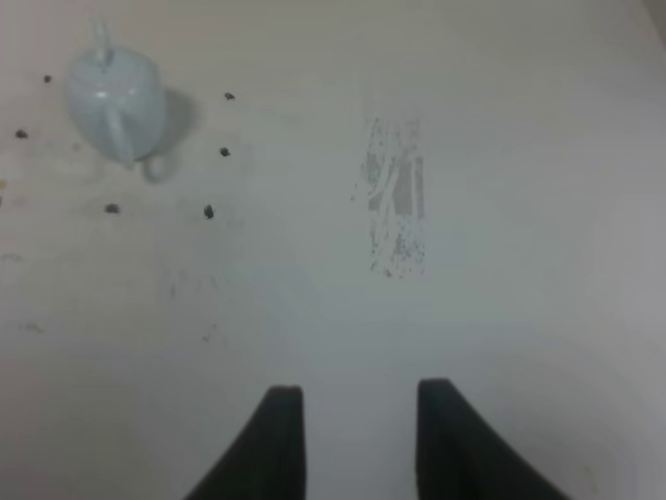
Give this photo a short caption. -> Gripper above a worn white surface
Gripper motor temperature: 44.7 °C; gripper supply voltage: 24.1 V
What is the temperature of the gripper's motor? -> The gripper's motor is at 44.7 °C.
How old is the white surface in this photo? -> The photo can't tell us how old the surface is.
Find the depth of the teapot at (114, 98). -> roughly 445 millimeters
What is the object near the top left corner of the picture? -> It is a small, pale, rounded teapot with a spout and a handle.
